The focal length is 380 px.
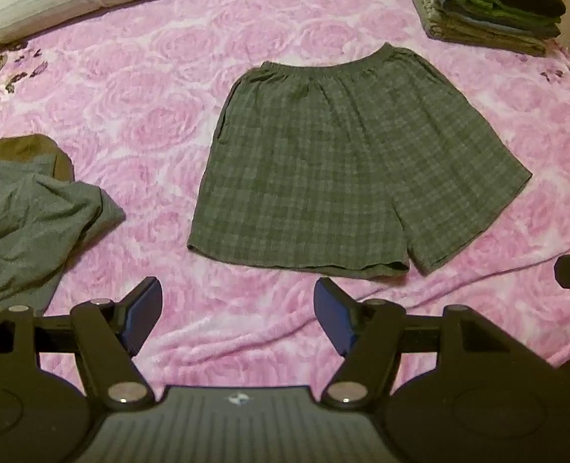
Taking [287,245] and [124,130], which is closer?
[287,245]

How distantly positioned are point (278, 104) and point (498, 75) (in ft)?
1.50

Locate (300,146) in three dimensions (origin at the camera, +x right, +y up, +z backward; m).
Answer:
(0.024, 0.123, -0.536)

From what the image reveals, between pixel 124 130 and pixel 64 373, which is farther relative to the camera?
pixel 124 130

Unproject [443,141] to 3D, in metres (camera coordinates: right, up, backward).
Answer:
(0.253, 0.135, -0.544)

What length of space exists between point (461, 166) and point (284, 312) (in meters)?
0.34

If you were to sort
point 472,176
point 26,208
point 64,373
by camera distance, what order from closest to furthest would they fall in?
point 64,373 → point 26,208 → point 472,176

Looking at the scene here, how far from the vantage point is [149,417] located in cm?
5.5

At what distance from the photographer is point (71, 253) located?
1.470 ft

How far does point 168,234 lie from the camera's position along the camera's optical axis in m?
0.48

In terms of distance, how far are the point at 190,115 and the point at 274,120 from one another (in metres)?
0.14

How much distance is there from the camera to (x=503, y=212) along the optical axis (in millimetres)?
493

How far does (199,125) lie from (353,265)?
319 millimetres

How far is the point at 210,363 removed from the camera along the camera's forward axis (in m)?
0.40

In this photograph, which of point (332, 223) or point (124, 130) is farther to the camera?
point (124, 130)

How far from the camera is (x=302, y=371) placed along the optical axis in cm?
39.9

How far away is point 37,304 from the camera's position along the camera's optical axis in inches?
16.49

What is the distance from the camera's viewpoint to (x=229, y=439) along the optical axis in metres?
0.05

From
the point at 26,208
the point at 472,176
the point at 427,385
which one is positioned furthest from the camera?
the point at 472,176

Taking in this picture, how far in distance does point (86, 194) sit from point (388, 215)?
1.321 ft

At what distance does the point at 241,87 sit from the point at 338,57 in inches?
7.86

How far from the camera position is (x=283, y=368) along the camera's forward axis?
1.316ft

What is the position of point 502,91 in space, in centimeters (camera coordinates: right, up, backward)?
(42.4, 24.9, -59.4)
